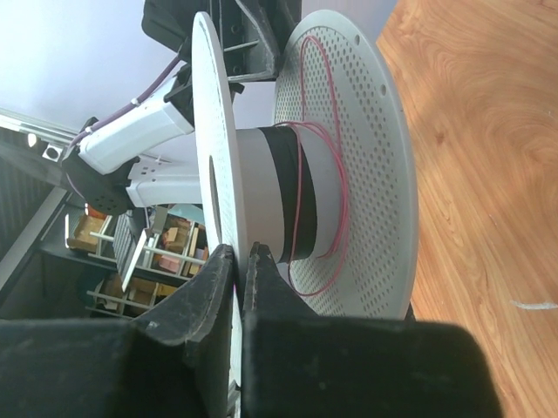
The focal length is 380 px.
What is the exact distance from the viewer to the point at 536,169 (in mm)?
292

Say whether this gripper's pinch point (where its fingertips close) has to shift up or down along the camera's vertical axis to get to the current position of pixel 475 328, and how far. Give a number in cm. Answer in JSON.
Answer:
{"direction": "down", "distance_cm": 7.7}

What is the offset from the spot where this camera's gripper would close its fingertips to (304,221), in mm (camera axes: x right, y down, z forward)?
(29, -11, 46)

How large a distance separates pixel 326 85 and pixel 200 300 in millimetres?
145

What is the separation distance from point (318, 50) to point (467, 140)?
23.7 centimetres

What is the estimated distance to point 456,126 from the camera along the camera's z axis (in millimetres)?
398

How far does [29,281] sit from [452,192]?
17.436 ft

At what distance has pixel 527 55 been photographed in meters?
0.33

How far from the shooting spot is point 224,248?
0.13m

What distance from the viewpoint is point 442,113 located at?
0.43 metres

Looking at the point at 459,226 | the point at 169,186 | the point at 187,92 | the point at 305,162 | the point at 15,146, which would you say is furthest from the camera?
the point at 15,146

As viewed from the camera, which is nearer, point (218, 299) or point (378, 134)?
point (218, 299)

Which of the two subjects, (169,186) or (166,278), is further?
(166,278)

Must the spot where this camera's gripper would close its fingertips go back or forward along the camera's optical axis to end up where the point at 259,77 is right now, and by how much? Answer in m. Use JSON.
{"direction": "forward", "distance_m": 0.113}

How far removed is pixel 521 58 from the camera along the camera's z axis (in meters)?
0.34

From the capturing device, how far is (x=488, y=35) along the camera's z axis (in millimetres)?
390

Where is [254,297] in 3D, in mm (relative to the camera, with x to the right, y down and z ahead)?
(-6, 21, 89)

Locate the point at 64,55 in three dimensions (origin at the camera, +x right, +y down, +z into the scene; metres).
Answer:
(-0.444, -0.318, 0.736)

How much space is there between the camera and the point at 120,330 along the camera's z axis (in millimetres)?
34

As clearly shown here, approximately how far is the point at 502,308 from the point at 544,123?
14.5cm

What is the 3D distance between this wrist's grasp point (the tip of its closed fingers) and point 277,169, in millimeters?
63

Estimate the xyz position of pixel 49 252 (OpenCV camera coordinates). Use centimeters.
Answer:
(-290.7, 55.7, 451.6)

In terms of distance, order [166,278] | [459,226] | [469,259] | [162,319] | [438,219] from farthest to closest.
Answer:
[166,278] → [438,219] → [459,226] → [469,259] → [162,319]

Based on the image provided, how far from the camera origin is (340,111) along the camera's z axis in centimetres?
18.6

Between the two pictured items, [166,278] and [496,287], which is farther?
[166,278]

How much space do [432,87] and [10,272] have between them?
5.04m

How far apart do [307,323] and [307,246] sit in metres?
0.17
